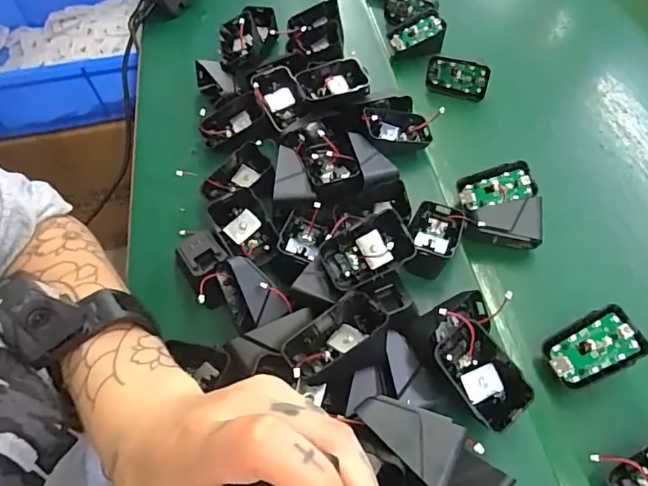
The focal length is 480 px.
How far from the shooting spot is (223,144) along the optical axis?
50.9cm

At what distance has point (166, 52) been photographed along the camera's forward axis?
2.062 ft

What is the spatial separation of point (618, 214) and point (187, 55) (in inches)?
21.07

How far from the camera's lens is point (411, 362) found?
0.348 m

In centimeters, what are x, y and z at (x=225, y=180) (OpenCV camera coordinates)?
(-9.3, -6.2, 47.8)

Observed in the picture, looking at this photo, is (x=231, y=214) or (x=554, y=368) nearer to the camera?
(x=554, y=368)

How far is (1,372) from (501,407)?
0.286 meters

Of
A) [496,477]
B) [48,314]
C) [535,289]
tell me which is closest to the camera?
[48,314]

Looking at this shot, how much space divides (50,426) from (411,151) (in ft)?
1.199

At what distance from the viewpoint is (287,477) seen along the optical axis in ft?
0.541

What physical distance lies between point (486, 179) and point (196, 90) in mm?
350

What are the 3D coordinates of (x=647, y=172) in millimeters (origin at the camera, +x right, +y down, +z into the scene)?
(340, -74, 471)

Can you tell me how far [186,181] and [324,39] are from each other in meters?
0.240

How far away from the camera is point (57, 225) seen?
0.356 meters

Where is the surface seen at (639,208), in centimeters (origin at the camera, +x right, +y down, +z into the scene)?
(31.6, -3.4, 45.2)

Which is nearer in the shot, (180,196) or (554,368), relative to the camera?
(554,368)

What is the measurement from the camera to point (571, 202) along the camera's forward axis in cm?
46.8

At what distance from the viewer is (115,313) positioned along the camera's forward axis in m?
0.305

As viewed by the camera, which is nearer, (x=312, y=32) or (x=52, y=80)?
(x=312, y=32)

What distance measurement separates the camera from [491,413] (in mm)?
326

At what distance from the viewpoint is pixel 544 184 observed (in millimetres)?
489

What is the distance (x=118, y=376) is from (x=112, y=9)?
1.116 metres

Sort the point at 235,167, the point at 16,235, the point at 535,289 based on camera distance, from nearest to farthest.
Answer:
the point at 16,235 < the point at 535,289 < the point at 235,167
